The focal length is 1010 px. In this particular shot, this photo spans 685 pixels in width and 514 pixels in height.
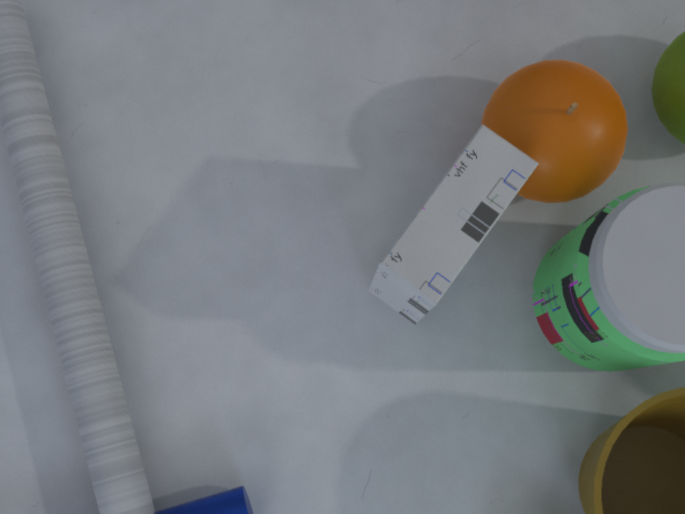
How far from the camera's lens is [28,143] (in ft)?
1.575

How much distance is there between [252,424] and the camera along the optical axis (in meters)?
0.487

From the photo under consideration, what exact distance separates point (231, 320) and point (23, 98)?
0.485ft

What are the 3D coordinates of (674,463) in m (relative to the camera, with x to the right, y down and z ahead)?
(0.157, 0.098, 0.485)

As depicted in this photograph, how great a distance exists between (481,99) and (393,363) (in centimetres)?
14.1

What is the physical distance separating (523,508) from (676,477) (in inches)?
2.88

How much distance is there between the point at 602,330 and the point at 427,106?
16.2cm

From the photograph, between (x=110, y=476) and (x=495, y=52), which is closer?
(x=110, y=476)

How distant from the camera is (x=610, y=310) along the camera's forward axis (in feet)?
1.288

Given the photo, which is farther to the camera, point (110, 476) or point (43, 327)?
point (43, 327)

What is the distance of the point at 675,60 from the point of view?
476 millimetres

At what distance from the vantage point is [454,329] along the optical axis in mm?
497

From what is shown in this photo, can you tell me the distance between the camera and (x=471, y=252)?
0.412m

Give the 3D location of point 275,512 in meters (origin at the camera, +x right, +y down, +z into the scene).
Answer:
(-0.032, 0.122, 0.481)

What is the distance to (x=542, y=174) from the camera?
459mm

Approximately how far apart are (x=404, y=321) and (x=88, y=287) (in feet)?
0.503

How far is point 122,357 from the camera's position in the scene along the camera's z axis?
490 millimetres

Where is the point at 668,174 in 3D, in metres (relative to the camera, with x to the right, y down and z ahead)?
(0.162, -0.041, 0.512)

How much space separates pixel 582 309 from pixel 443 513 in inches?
5.15

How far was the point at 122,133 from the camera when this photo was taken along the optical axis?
508 mm
